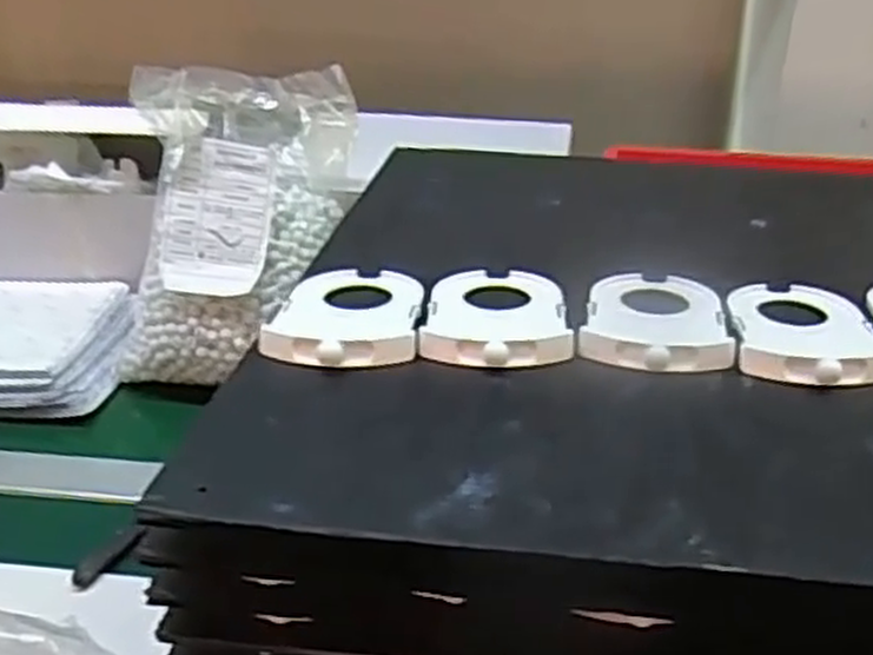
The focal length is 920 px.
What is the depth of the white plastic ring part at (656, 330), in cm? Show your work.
Edge pixels: (579, 329), (734, 341)
Actual span ~ 6.4 cm
Span in the image = sqrt((734 - 579)**2 + (341 - 329)**2) = 155 px
Depth = focal length * actual span / span in the image = 920 * 6.4 / 155 = 38.0 cm
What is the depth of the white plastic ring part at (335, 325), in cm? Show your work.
Edge pixels: (260, 330), (416, 338)
Actual span ~ 6.4 cm
Span in the image = sqrt((416 - 260)**2 + (338 - 330)**2) = 156 px
Depth = focal length * actual span / span in the image = 920 * 6.4 / 156 = 37.7 cm
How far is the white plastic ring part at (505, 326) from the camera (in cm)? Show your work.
Edge pixels: (418, 333), (574, 337)
Actual span ~ 6.4 cm
Span in the image = sqrt((574 - 418)**2 + (337 - 333)**2) = 156 px
Depth = focal length * actual span / span in the image = 920 * 6.4 / 156 = 37.7 cm
